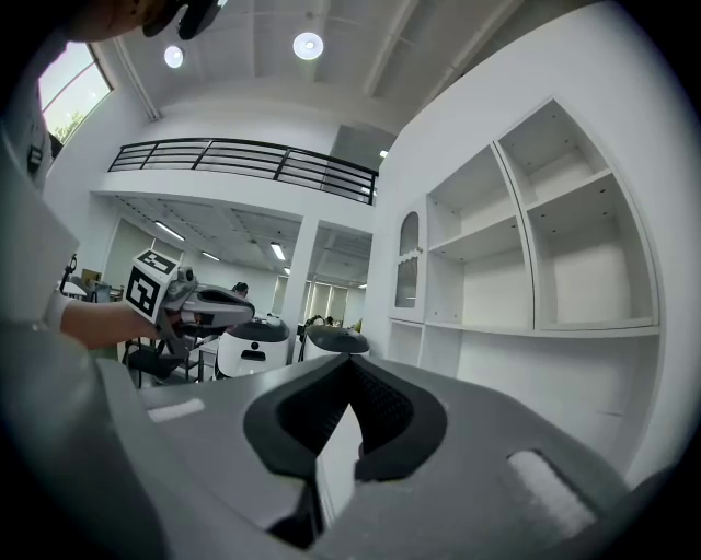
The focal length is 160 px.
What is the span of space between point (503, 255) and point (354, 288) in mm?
5637

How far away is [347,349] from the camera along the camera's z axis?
3.917 ft

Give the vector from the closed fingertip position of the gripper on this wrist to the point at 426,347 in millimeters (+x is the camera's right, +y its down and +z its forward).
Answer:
(320, 240, 510)

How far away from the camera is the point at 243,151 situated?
2.08m

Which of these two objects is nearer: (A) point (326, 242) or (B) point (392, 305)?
(B) point (392, 305)

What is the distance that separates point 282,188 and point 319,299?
14.867 ft

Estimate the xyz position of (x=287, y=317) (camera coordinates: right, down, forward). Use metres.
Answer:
(-0.733, 0.480, 1.816)

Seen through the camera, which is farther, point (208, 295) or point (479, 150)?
point (479, 150)

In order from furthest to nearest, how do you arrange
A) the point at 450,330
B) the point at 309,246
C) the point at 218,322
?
the point at 309,246
the point at 450,330
the point at 218,322

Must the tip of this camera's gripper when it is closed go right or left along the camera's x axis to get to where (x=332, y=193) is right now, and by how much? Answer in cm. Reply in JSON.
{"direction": "left", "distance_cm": 27.4}

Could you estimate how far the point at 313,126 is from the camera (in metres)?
2.69

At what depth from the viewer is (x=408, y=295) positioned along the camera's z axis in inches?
31.15

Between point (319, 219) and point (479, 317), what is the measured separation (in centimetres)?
199.4

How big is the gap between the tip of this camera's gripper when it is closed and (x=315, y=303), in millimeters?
6113

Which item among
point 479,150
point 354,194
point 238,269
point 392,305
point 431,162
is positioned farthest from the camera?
point 238,269

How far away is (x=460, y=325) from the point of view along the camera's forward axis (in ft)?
1.58

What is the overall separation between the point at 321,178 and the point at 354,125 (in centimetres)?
180.3

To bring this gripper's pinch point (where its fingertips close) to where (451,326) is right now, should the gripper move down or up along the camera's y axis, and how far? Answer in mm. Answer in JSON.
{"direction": "down", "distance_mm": 120}

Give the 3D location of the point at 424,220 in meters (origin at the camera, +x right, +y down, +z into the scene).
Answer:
(0.355, -0.271, 0.736)

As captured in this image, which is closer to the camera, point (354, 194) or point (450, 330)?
point (450, 330)

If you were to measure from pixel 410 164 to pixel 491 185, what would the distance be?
113.7 centimetres

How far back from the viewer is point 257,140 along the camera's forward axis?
7.764ft

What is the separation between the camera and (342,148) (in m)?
2.96

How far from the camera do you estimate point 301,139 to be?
260.1 centimetres

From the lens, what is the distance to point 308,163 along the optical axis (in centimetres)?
234.5

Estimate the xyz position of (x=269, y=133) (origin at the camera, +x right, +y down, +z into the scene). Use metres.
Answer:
(-1.580, -2.793, 2.442)

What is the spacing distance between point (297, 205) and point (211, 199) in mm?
1259
